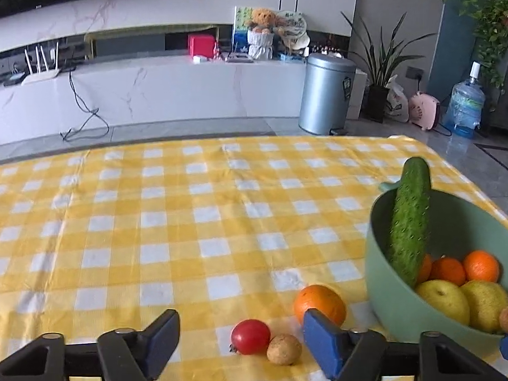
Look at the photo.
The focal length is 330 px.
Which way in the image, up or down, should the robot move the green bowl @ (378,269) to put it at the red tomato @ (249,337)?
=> down
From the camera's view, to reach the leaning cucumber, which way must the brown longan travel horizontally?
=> right
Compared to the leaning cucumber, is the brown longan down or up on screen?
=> down
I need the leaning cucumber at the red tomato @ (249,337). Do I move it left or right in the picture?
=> left
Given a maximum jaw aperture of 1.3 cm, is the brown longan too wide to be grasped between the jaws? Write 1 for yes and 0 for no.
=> 1
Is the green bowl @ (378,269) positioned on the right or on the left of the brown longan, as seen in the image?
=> right
